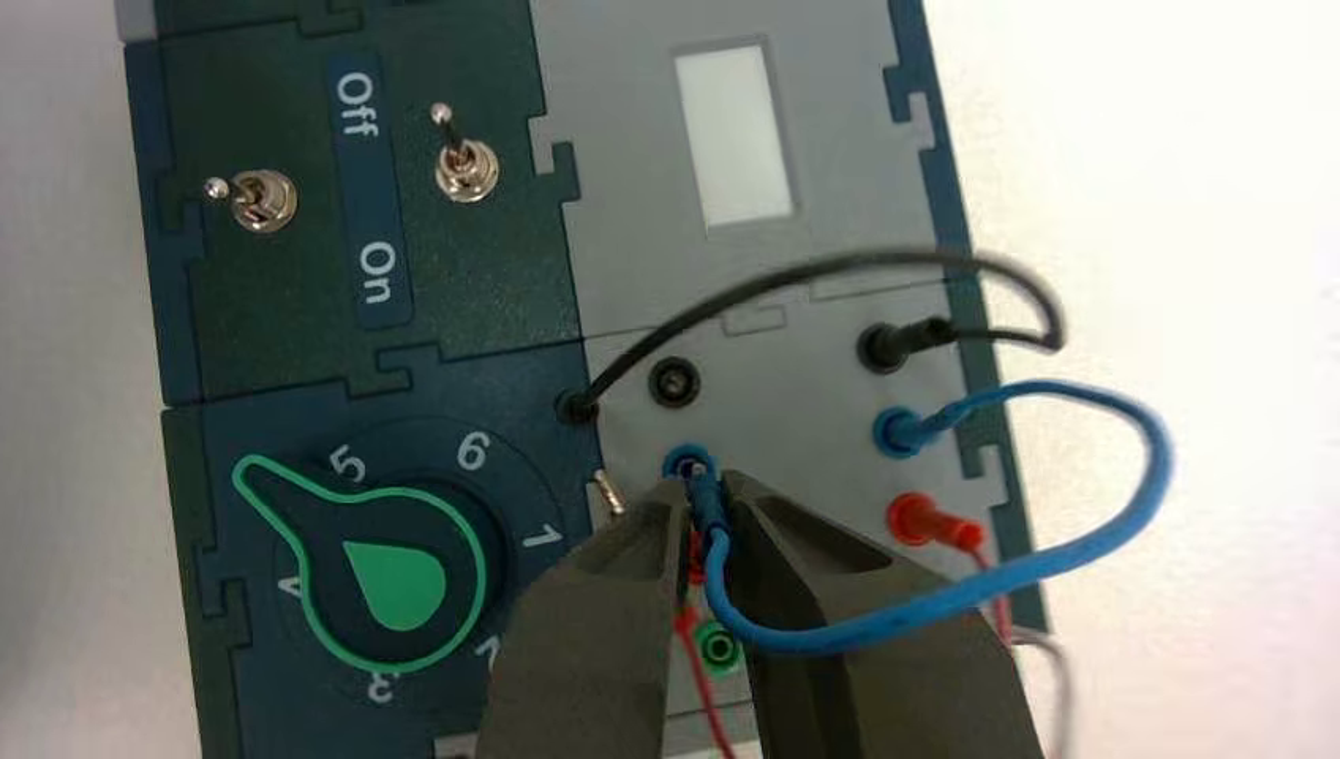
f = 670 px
Operator: Any idea how wide the empty black socket is? Answer in a sentence.
Robot: The true width of the empty black socket is 14 millimeters.
Operator: Tell me how far into the scene the box sits, measured from the camera. Tell me briefly.
Robot: The box sits 178 millimeters from the camera.
Operator: How far off is the empty black socket from whoever took this picture? Answer in a sentence.
Robot: The distance between the camera and the empty black socket comes out to 175 millimeters.
